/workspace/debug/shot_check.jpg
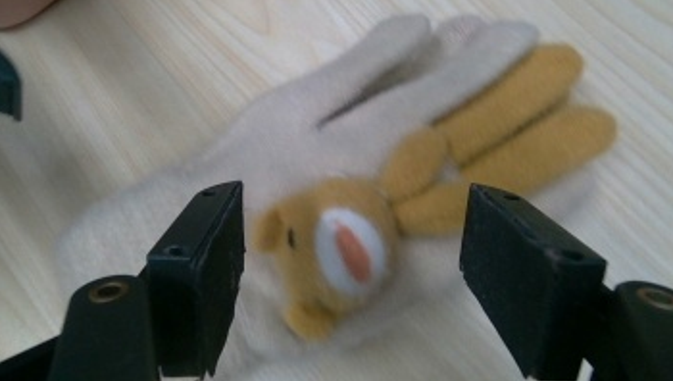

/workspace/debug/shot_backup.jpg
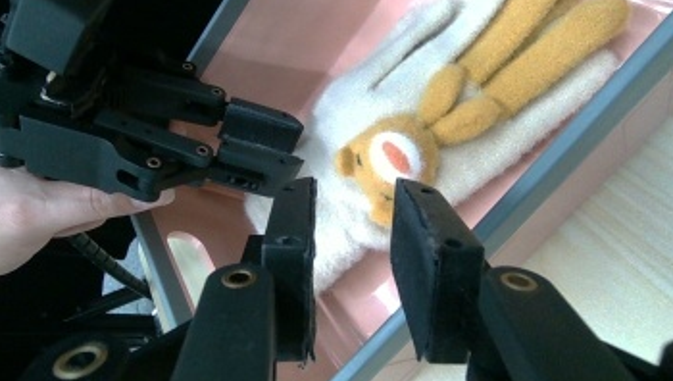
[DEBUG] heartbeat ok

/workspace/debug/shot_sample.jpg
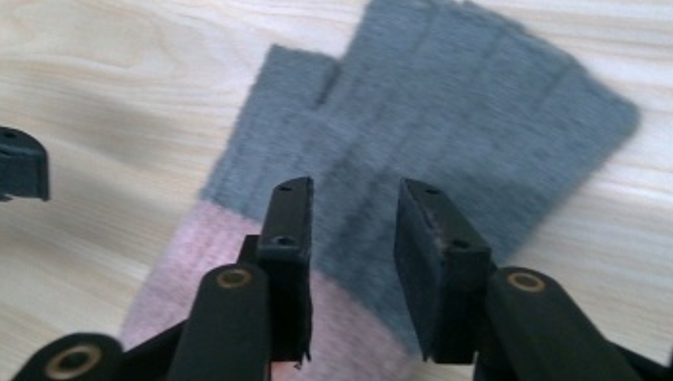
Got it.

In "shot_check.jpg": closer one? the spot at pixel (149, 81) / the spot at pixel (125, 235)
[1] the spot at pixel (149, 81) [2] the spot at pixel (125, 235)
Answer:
2
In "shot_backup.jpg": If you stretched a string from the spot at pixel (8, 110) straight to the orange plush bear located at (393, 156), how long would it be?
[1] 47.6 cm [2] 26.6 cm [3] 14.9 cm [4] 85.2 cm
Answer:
3
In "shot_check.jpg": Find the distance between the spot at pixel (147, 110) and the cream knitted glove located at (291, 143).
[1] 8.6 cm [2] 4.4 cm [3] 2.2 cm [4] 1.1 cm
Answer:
1
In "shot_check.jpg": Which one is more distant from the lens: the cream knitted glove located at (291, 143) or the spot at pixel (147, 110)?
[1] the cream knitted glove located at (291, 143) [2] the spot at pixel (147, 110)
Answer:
2
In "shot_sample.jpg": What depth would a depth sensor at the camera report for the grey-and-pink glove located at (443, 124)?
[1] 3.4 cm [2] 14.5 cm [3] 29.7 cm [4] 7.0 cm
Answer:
2
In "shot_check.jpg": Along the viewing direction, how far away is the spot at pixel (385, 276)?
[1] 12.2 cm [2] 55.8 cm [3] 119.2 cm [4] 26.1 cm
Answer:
1
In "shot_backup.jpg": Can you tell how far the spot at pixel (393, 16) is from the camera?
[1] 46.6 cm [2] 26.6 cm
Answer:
2
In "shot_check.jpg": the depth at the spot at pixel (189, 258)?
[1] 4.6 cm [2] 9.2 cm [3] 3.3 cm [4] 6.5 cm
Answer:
4
